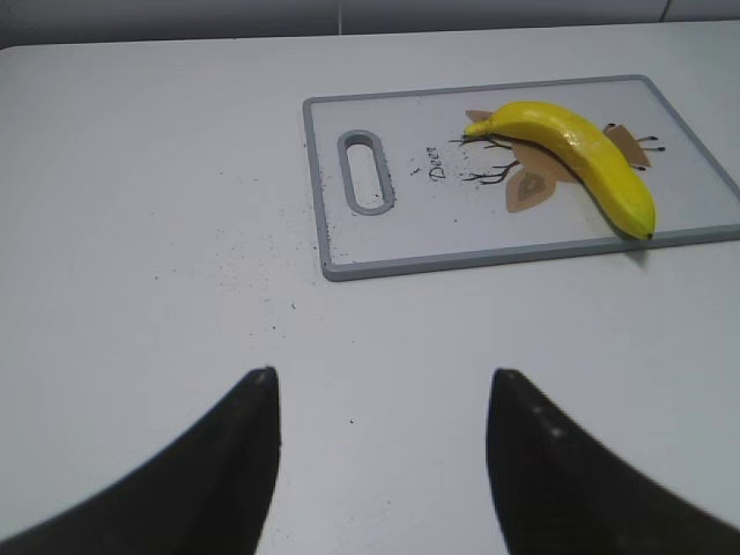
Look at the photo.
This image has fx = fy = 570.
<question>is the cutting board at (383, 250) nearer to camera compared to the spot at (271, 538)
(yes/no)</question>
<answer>No.</answer>
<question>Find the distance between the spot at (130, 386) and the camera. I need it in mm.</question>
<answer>Roughly 371 mm.</answer>
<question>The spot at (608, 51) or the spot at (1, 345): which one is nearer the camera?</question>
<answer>The spot at (1, 345).</answer>
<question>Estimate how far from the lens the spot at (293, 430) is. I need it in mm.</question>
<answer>Roughly 355 mm.</answer>
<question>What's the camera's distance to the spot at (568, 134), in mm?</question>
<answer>Roughly 489 mm.</answer>
